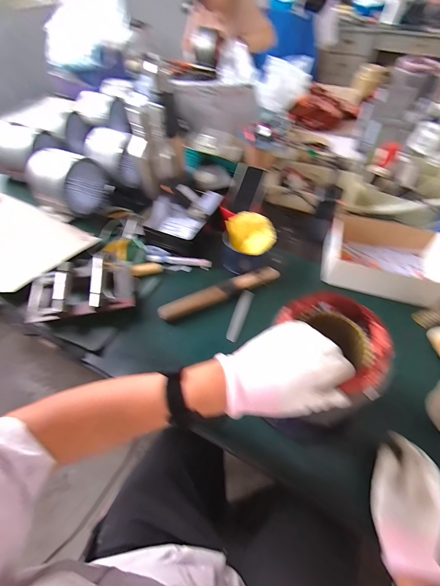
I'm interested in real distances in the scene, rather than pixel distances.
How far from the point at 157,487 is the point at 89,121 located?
1071mm

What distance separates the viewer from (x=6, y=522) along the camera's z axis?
22.5 cm

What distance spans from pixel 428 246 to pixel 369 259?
14.5 centimetres

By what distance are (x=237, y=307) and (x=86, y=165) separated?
0.533 meters

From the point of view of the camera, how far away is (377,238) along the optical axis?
2.367 feet

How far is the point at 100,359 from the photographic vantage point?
526 millimetres

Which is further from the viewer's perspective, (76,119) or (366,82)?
(366,82)

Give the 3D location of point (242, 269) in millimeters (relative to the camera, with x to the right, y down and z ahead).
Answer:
(52, -56, 645)

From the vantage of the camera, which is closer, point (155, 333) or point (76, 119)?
point (155, 333)

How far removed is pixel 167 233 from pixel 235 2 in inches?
67.37

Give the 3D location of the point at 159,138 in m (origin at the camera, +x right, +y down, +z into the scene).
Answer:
(-0.157, -0.399, 0.702)

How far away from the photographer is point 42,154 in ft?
2.247

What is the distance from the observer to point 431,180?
0.716m

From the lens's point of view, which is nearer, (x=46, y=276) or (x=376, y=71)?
(x=46, y=276)

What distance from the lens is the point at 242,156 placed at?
877 mm

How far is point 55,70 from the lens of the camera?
1.236m

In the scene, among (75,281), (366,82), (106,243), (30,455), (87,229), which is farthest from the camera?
(366,82)

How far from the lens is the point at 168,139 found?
2.352 ft

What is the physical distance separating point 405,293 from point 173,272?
51.7 centimetres

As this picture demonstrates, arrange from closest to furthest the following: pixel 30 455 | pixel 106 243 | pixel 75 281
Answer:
1. pixel 30 455
2. pixel 75 281
3. pixel 106 243

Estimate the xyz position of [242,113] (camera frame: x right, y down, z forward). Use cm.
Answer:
(6.7, -54.6, 82.5)

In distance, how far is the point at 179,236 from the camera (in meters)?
0.622

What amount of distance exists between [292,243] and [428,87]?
3.499 feet
